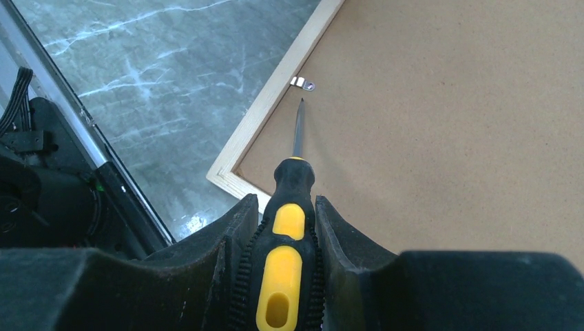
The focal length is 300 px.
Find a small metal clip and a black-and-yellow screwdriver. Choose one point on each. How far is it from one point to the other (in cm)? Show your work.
Small metal clip: pixel (299, 82), depth ≈ 24.8 cm
Black-and-yellow screwdriver: pixel (278, 289), depth ≈ 8.9 cm
Gap across the image ≈ 10.5 cm
Depth gap = 24.8 - 8.9 = 15.9 cm
Total distance = √(gap across the image² + depth gap²) = √(10.5² + 15.9²) = 19.1 cm
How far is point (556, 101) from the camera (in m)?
0.24
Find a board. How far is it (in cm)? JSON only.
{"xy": [445, 123], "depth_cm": 24.3}
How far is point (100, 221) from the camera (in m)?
0.23
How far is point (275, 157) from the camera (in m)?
0.24
